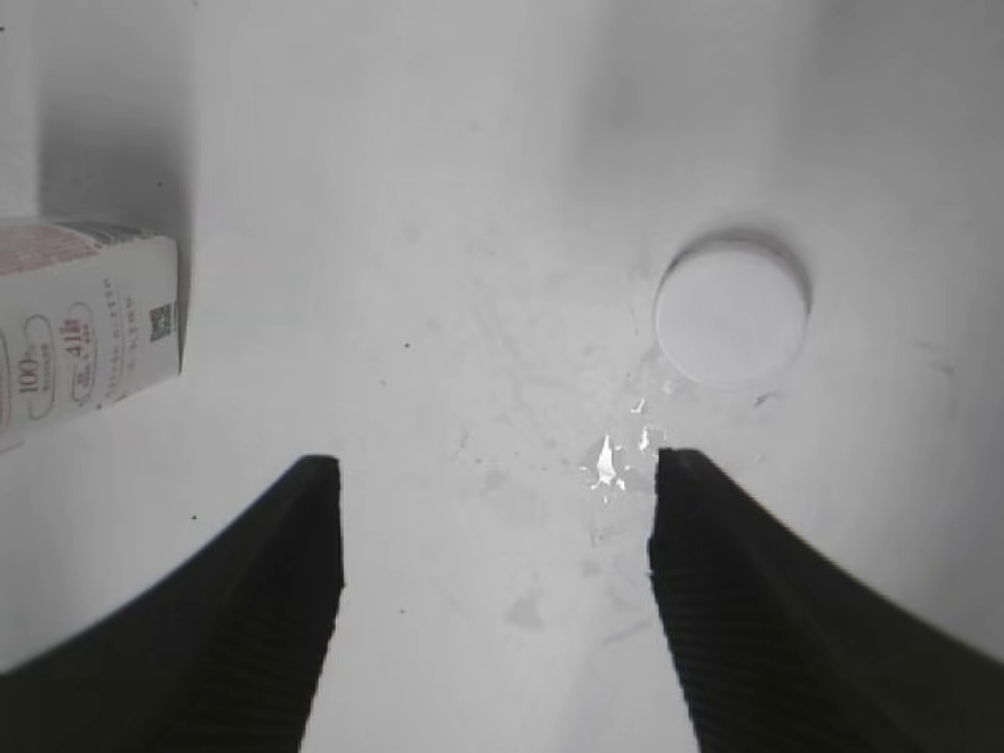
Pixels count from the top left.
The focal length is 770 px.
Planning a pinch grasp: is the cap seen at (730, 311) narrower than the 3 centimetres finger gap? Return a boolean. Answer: False
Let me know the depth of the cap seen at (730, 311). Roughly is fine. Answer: 21 centimetres.
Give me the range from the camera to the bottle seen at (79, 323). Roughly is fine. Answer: 22 centimetres.
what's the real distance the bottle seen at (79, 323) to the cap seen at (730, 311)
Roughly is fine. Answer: 18 centimetres.
